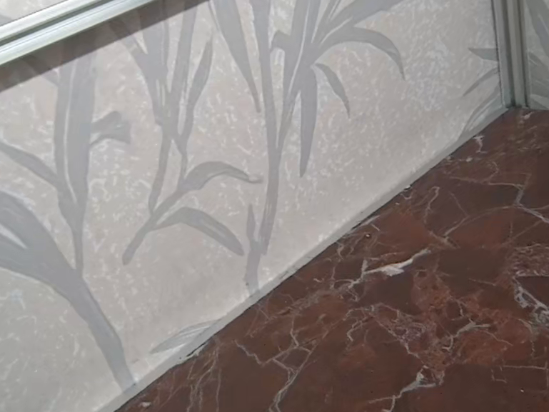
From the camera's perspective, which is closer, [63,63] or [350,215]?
[63,63]

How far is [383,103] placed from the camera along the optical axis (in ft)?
2.556

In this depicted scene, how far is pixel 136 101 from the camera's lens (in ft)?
1.727

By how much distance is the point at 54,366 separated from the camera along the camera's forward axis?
52.3cm

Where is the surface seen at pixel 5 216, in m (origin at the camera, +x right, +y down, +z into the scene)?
(-0.279, 0.011, 0.459)

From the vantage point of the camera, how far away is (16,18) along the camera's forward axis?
430mm

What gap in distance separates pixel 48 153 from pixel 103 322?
0.199 metres

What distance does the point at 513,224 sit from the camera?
64.0 centimetres

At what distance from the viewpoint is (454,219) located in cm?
68.0

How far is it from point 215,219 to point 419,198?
0.306m

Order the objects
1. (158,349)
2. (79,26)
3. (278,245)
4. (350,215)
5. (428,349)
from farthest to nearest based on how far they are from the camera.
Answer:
1. (350,215)
2. (278,245)
3. (158,349)
4. (428,349)
5. (79,26)

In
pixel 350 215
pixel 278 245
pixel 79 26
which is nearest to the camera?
pixel 79 26

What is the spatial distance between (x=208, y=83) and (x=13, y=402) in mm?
411

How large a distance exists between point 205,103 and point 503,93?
0.619 metres

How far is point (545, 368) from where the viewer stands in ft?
1.534

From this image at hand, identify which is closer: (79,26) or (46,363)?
(79,26)

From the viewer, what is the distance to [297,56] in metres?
0.659

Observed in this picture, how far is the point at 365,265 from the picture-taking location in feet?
2.121

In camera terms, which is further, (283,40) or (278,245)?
(278,245)

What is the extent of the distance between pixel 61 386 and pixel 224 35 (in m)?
0.437

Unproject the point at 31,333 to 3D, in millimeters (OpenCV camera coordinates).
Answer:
(-269, 131, 499)

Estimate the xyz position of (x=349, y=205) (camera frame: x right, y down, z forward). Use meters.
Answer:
(0.106, -0.003, 0.758)

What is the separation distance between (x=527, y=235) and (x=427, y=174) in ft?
0.655
